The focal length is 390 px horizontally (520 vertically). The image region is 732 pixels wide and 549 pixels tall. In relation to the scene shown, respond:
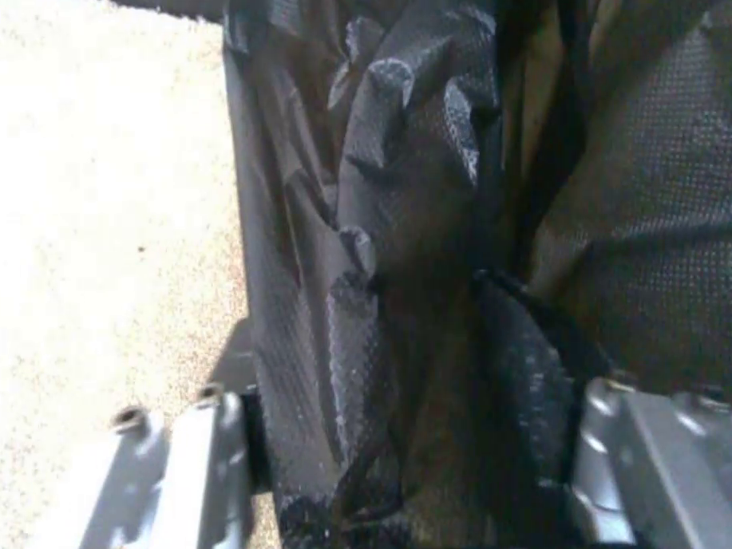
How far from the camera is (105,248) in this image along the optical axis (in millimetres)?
335

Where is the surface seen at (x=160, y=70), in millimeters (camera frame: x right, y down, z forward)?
(-203, -152, 385)

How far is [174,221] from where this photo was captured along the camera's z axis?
13.89 inches

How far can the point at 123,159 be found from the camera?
0.357m

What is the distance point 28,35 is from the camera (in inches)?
14.41

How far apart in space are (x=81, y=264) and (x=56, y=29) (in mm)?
185

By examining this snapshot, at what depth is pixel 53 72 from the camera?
36.3 centimetres

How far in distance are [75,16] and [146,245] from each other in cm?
19.7

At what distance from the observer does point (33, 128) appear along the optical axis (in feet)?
1.139

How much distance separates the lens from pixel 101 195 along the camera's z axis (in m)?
0.345

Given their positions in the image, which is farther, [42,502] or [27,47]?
[27,47]

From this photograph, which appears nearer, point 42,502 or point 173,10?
point 42,502

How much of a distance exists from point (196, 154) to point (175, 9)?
0.128m

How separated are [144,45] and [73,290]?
0.195 meters

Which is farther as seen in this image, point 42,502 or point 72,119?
point 72,119

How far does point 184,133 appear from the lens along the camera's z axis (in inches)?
14.76

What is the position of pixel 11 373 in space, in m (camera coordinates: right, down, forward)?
(-0.271, 0.056, 0.296)

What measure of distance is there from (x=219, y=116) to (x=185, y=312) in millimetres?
151

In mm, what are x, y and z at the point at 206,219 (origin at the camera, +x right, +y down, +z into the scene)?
(-146, -38, 360)

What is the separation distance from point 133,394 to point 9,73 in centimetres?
25.7

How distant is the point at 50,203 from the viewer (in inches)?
13.18
